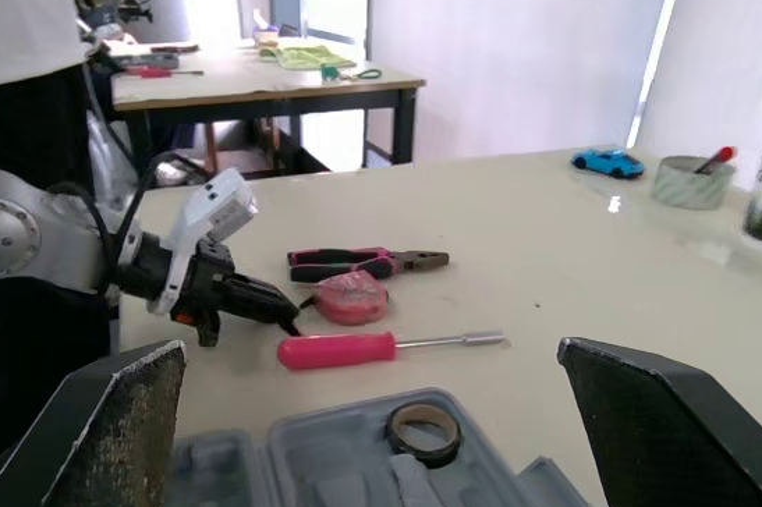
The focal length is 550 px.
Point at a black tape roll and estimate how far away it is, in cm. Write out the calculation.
Location: (436, 457)
Endpoints: (391, 416), (457, 449)
Apparent size = sqrt((457 - 391)**2 + (449 - 416)**2) = 74 px
True size ~ 4.3 cm
Depth = focal length * true size / apparent size = 550 * 4.3 / 74 = 32.0 cm
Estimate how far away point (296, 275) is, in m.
0.489
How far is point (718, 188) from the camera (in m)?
0.637
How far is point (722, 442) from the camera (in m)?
0.062
